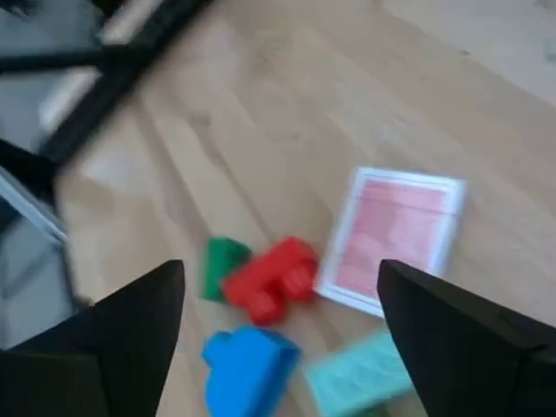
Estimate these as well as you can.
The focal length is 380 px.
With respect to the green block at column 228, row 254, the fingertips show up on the right side of the frame.
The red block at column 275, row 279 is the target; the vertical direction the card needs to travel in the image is down.
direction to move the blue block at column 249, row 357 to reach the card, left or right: right
